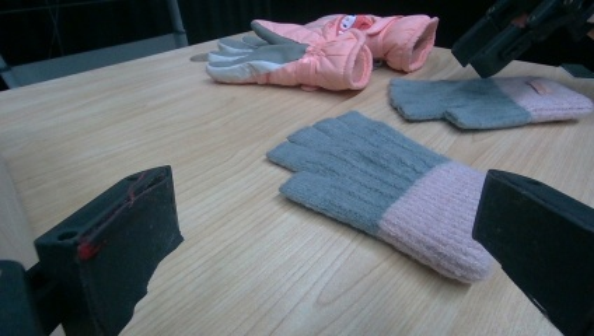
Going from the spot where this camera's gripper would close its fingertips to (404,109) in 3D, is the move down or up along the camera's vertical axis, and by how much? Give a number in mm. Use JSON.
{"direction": "up", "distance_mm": 60}

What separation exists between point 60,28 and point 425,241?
4.292 feet

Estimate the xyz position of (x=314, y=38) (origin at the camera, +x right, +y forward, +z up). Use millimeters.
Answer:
(20, 354, 151)

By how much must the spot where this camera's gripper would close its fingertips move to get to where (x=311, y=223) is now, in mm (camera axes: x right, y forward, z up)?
(-1, 63, -24)

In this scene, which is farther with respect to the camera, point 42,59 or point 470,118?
point 42,59

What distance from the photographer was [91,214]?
64mm

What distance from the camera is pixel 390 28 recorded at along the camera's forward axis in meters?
0.359

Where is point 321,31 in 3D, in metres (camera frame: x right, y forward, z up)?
(0.030, 0.377, 0.170)

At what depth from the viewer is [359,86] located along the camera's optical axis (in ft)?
1.038

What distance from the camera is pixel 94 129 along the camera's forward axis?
0.932ft

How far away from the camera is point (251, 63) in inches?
13.33

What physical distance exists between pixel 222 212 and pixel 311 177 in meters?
0.060

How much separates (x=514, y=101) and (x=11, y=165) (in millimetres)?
425

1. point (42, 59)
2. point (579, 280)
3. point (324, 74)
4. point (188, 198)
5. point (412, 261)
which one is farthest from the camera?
point (42, 59)

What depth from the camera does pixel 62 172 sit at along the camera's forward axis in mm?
228

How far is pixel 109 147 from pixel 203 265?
0.537ft

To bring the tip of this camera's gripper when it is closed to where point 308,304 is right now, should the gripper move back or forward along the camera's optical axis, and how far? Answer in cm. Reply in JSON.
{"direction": "forward", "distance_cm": 2.3}

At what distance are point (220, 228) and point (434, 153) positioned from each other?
0.493ft

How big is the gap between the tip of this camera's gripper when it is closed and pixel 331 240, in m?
0.062

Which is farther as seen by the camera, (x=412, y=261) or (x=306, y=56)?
(x=306, y=56)

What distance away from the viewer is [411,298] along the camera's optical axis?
13.6cm

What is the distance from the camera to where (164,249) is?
85 mm

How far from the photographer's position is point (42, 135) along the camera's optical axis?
280 millimetres

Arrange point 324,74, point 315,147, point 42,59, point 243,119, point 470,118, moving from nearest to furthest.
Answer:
point 315,147 → point 470,118 → point 243,119 → point 324,74 → point 42,59

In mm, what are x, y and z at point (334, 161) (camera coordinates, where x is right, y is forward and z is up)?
(25, 207, 5)

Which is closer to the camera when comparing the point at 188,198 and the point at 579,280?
the point at 579,280

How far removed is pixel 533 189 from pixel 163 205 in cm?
9.5
